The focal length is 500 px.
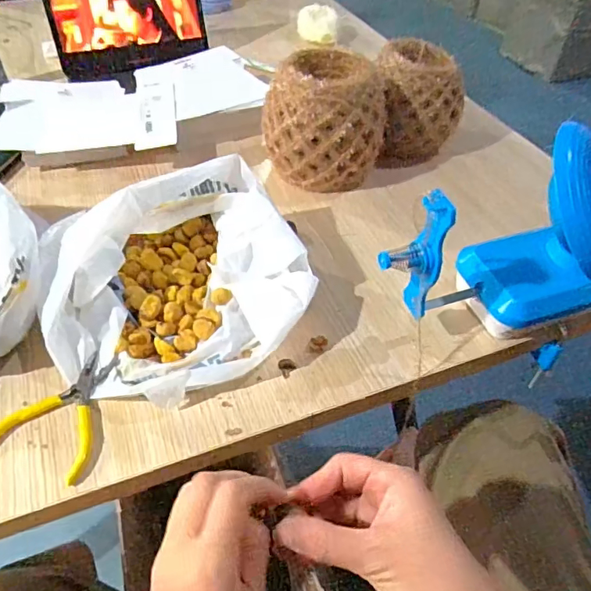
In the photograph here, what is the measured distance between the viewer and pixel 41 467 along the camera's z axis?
0.397 meters

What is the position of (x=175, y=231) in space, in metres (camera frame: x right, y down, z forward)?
(-0.134, -0.072, 0.562)

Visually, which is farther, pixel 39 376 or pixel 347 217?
pixel 347 217

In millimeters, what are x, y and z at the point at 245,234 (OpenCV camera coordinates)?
(-50, -61, 503)

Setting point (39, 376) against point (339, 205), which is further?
point (339, 205)

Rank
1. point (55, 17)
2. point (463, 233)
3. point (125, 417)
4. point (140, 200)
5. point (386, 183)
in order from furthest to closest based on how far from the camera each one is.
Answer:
point (55, 17) > point (386, 183) > point (463, 233) > point (140, 200) > point (125, 417)

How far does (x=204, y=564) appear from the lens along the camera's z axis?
266 millimetres

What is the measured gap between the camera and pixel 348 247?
0.582 meters

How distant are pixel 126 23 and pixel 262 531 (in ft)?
3.004

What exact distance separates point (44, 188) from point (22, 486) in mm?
426

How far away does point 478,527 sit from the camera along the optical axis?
0.491 metres

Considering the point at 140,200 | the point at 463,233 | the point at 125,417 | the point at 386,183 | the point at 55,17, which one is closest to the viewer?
the point at 125,417

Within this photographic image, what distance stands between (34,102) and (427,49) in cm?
54.8

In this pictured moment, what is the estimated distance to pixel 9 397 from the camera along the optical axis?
0.438 metres

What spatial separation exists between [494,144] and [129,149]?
525mm

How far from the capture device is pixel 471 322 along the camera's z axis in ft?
1.653

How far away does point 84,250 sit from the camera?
460mm

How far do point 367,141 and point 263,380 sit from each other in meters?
0.328

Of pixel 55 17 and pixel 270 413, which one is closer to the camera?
pixel 270 413

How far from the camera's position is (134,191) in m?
0.476

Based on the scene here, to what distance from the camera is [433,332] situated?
1.625 ft

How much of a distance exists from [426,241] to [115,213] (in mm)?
285

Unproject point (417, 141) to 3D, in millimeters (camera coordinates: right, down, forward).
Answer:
(166, -209, 681)
